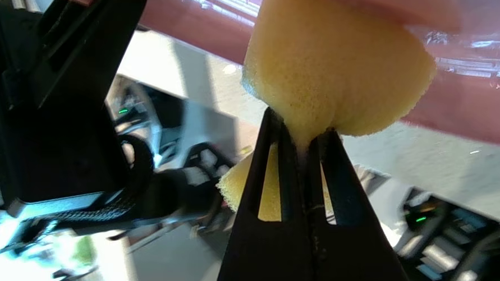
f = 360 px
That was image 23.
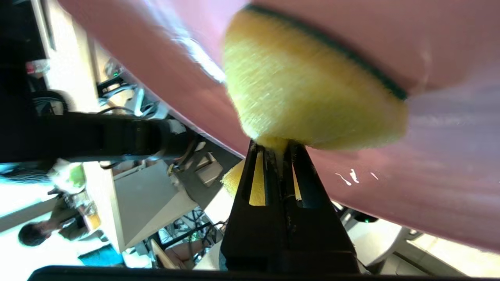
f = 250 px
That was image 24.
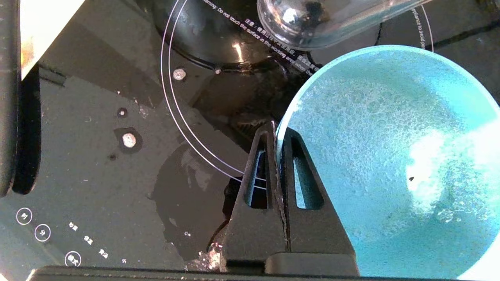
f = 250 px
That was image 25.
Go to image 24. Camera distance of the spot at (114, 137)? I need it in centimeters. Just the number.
41.9
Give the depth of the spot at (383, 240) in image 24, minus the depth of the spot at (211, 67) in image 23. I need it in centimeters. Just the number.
53.9
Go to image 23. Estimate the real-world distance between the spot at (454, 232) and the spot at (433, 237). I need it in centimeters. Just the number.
5.7
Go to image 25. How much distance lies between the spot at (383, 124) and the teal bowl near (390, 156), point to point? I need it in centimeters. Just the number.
2.1
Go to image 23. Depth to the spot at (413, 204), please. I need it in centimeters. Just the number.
116.4
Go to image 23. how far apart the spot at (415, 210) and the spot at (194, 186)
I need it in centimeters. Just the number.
84.9
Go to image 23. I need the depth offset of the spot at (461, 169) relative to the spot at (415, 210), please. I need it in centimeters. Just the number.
-87.1
